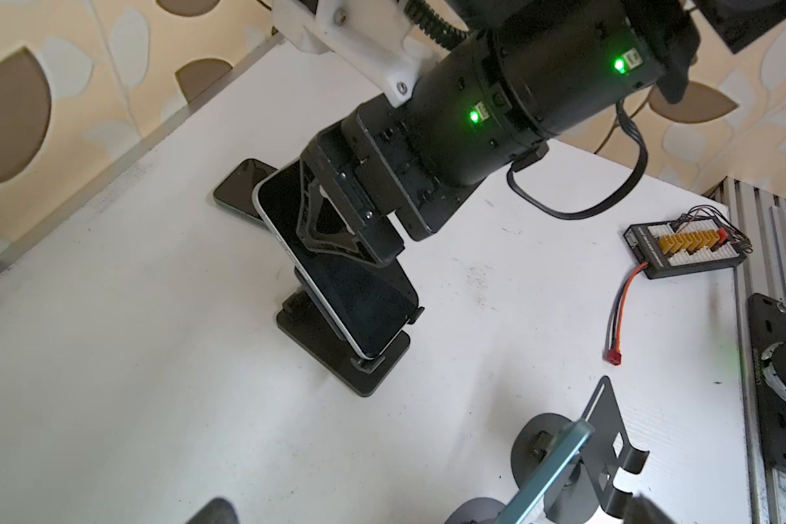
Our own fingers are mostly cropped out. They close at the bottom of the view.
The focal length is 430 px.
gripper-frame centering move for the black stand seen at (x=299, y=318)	12.5 centimeters left / 12.9 centimeters down
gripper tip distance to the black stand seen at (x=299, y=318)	33.3 centimeters
